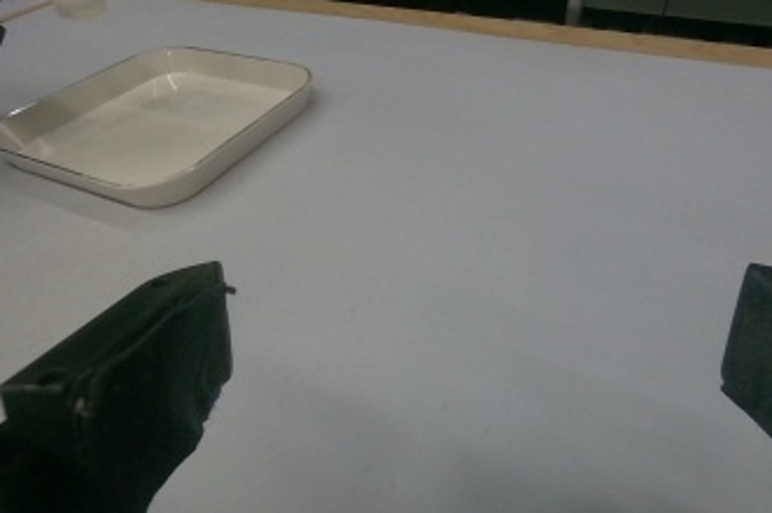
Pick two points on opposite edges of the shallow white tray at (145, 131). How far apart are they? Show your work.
Physical span ≈ 15.6 cm
Opposite edges: (53, 177), (291, 65)
Span in the image = √((291 - 53)² + (177 - 65)²) = 263 px
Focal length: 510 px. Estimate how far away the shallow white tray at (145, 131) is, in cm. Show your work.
Depth = focal length × physical span / span in the image = 510 × 15.6 / 263 = 30.3 cm
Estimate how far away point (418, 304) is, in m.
0.203
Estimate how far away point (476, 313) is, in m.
0.199
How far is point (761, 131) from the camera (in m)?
0.290
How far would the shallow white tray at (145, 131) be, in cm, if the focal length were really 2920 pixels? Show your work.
Depth = focal length × physical span / span in the image = 2920 × 15.6 / 263 = 173.2 cm
